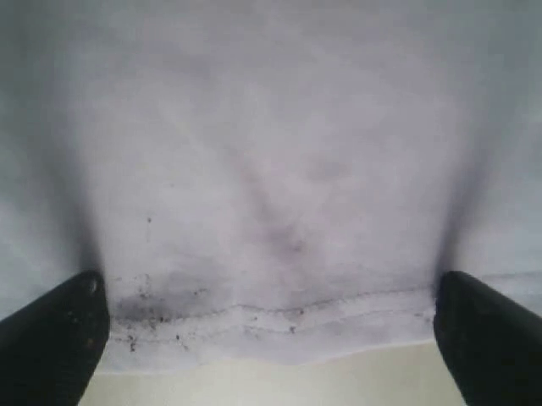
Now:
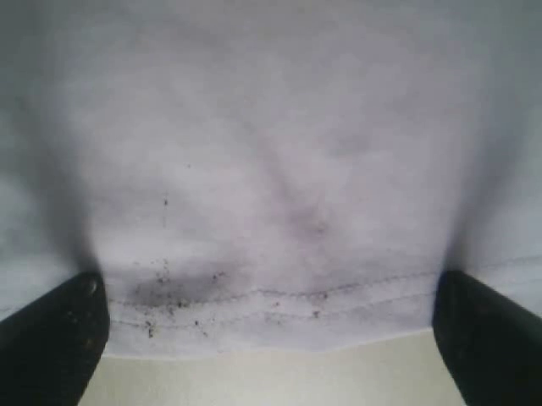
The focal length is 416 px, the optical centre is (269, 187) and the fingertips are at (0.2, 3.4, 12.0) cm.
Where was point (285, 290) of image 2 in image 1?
[263, 306]
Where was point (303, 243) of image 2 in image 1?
[281, 260]
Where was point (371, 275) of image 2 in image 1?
[344, 291]
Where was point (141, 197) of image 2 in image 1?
[124, 214]
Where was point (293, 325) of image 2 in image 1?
[271, 339]
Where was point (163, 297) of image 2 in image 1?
[145, 311]
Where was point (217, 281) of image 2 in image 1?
[198, 296]
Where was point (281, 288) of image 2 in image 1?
[260, 303]
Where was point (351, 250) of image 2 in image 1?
[329, 268]
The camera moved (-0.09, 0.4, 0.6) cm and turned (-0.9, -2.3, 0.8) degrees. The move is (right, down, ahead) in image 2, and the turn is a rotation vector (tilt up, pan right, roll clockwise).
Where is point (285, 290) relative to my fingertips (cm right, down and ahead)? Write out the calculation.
Same point in image 1: (263, 306)
Lens distortion: small
With the camera's turn undone = (263, 306) rotated by (0.9, 2.3, -0.8) degrees = (281, 299)
Disparity in y = 299 - 290 = 9 px, too small to triangulate
Depth by eye ≈ 12.2 cm
Right of the camera = (x - centre x) × depth / focal length = (285 - 269) × 12.2 / 416 = 0.5 cm
Down from the camera = (y - centre y) × depth / focal length = (290 - 187) × 12.2 / 416 = 3.0 cm
Offset = (right, down, depth) - fingertips = (0.5, 3.0, 12.2) - (0.2, 3.4, 12.0) = (0.3, -0.4, 0.2) cm
Would closing now pinch that exact spot? yes
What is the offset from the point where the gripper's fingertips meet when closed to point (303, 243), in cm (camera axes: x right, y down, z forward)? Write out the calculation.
Same point in image 1: (281, 260)
Lens distortion: small
With the camera's turn undone = (281, 260) rotated by (0.9, 2.3, -0.8) degrees = (299, 253)
Disparity in y = 253 - 243 = 10 px
Pixels from centre = 253 - 187 = 66 px
Depth = (focal length × move down - pixels from centre × move ahead) / disparity = (416 × 0.4 - 66 × 0.6) / 10 = (166.4 - 39.6) / 10 = 126.8 / 10 = 12.7 cm
Right of the camera = (x - centre x) × depth / focal length = (303 - 269) × 12.7 / 416 = 1.0 cm
Down from the camera = (y - centre y) × depth / focal length = (243 - 187) × 12.7 / 416 = 1.7 cm
Offset = (right, down, depth) - fingertips = (1.0, 1.7, 12.7) - (0.2, 3.4, 12.0) = (0.8, -1.7, 0.7) cm
Would closing now pinch that exact spot? maybe
